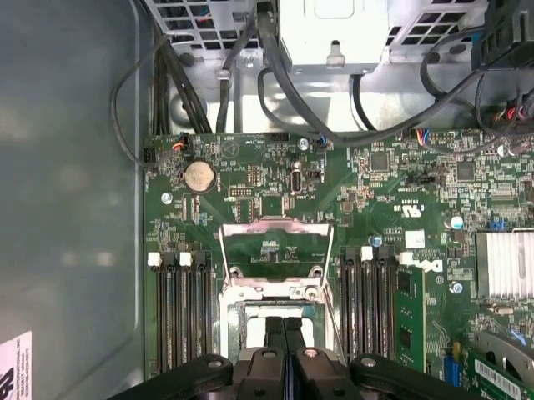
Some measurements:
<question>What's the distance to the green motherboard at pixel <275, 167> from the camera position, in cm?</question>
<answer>roughly 22.7 cm</answer>
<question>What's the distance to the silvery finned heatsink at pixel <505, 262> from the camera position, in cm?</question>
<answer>roughly 20.8 cm</answer>
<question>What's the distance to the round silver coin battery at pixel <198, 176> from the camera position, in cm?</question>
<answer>roughly 22.2 cm</answer>
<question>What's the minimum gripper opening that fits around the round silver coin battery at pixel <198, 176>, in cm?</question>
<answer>roughly 2.3 cm</answer>
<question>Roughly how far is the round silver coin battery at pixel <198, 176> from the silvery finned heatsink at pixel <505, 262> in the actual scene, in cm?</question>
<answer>roughly 20.5 cm</answer>
